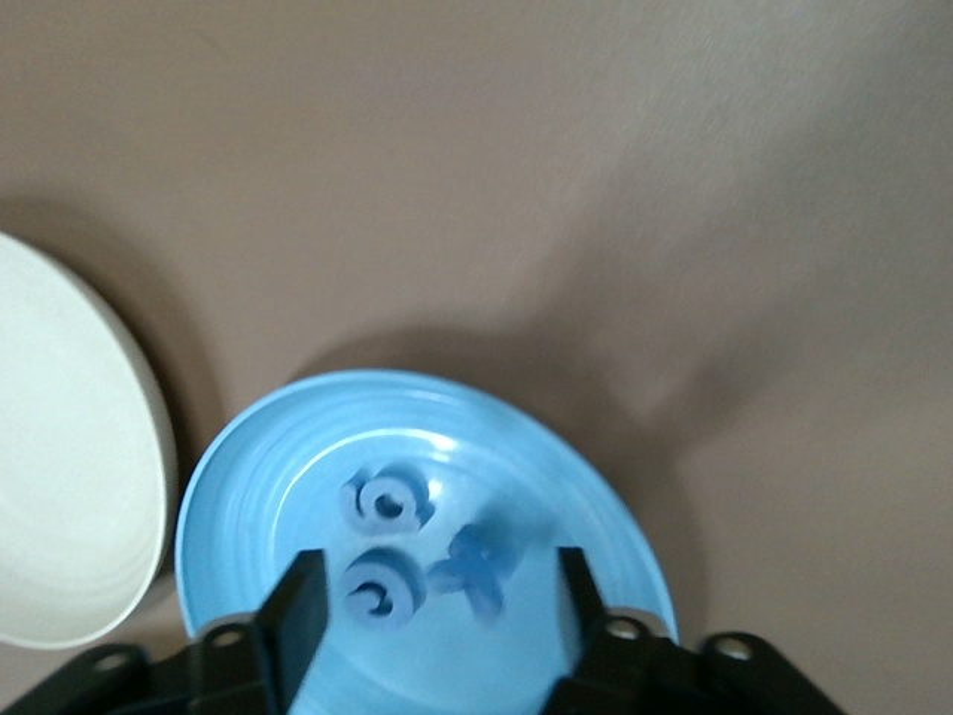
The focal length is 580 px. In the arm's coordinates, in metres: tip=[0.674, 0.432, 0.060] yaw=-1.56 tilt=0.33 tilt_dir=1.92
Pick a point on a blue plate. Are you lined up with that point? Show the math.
Blue plate: pixel (438, 498)
Going straight down, the gripper lands at: (494, 487)
Offset right in the image ~ -0.023 m
Offset up in the image ~ -0.007 m
Image right, in the arm's axes = (cos(yaw), sin(yaw)) = (cos(-1.56), sin(-1.56)) = (0.011, -1.000)
Image up, in the arm's axes = (-sin(yaw), cos(yaw)) = (1.000, 0.011)
Move = offset right * image right + offset up * image up = -0.023 * (0.011, -1.000) + (-0.007) * (1.000, 0.011) = (-0.007, 0.023) m
New position = tip + move = (0.674, 0.432) + (-0.007, 0.023) = (0.667, 0.455) m
Length of the move = sqrt((-0.007)**2 + 0.023**2) = 0.024 m
Lined up (within 0.02 m)? 0.024 >= 0.02, so no
